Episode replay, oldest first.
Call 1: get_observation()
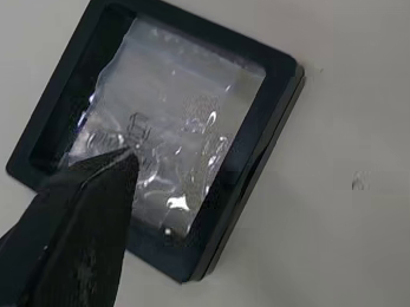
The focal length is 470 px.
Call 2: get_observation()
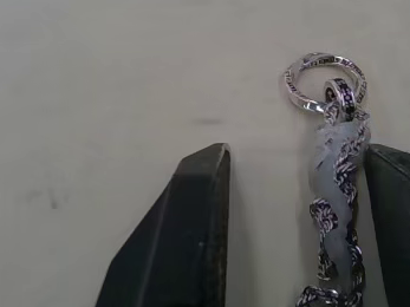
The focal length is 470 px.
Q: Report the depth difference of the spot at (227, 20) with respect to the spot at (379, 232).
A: 4.8 cm.
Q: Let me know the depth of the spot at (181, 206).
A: 7.3 cm.
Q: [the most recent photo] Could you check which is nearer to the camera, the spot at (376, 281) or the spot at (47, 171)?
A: The spot at (376, 281).
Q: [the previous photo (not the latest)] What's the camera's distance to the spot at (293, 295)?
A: 13.8 cm.
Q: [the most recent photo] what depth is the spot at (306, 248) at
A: 9.7 cm.
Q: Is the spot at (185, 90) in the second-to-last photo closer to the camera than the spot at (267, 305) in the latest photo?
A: No.
